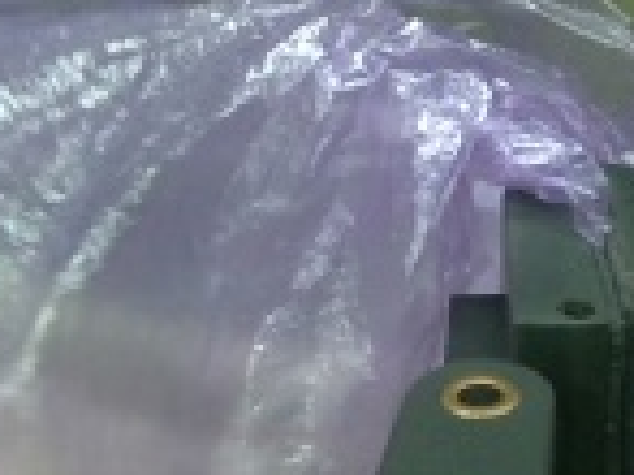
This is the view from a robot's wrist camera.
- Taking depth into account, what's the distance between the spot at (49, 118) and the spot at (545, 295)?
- 8.4 cm.
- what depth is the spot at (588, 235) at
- 9.4 cm.
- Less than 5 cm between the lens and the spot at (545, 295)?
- Nope.
